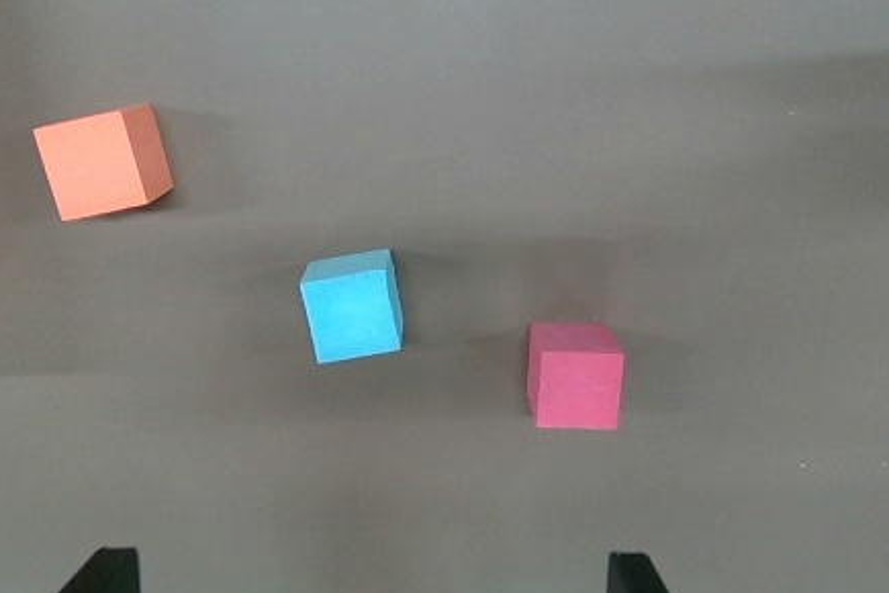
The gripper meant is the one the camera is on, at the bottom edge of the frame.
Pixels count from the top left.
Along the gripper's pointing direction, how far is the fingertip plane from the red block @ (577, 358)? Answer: 38.5 cm
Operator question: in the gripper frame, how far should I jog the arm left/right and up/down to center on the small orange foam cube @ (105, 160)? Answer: Left 19.8 cm, up 10.2 cm
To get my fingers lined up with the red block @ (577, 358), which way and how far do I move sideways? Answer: Right 11.4 cm
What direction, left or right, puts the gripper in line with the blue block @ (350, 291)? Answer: Left
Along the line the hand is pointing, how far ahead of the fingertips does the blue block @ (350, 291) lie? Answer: 37.4 cm
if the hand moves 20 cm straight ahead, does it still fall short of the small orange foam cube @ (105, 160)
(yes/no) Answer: Yes
